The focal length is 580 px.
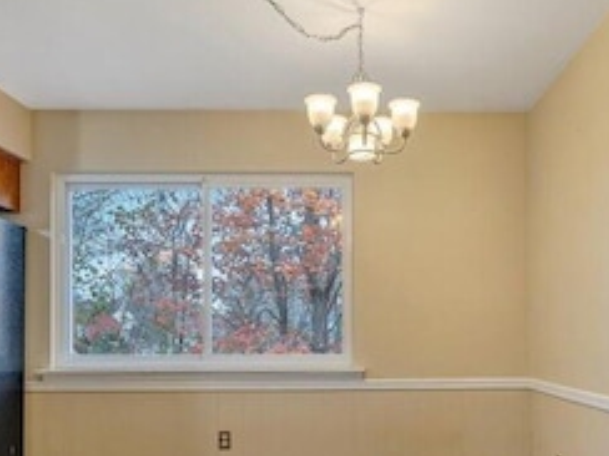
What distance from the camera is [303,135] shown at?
3755 mm

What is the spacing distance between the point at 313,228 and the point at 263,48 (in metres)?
1.11

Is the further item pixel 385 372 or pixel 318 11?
pixel 385 372

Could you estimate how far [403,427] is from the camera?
3.35 metres

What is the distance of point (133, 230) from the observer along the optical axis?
3832 millimetres

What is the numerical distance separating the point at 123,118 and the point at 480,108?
7.15 ft

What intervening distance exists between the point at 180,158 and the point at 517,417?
2624 millimetres

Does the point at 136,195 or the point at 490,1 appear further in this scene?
the point at 136,195

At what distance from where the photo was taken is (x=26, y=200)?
12.6ft

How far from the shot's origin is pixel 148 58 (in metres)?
3.22

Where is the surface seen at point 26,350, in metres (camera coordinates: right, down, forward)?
(-1.67, 0.80, 3.65)

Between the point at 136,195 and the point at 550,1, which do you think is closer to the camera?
the point at 550,1

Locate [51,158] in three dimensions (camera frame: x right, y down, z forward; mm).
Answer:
(-1510, -352, 3898)

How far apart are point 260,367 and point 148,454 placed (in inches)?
34.2

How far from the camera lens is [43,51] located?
3203 millimetres

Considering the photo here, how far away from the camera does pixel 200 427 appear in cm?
345

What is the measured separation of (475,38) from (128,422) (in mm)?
2856

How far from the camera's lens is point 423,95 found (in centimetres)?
350

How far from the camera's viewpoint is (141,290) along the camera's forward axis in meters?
3.75

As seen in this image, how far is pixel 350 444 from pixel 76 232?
2.17 metres

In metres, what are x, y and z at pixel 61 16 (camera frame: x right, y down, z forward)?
(-1.02, -0.85, 2.88)
